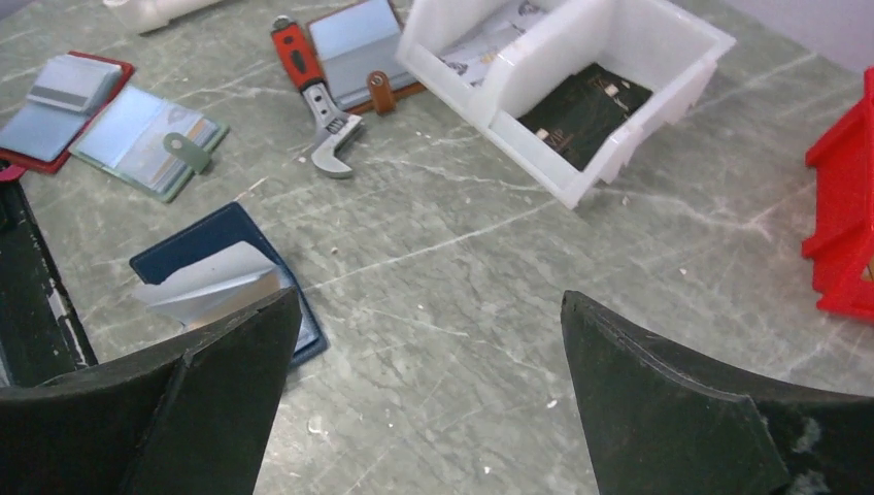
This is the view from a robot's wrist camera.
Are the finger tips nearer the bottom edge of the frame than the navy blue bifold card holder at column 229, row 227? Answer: yes
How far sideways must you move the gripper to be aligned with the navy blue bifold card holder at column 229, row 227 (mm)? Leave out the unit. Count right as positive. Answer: -173
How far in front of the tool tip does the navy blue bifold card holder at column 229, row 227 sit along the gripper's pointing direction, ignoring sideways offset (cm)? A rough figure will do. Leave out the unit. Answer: 17
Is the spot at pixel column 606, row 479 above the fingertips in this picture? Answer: no
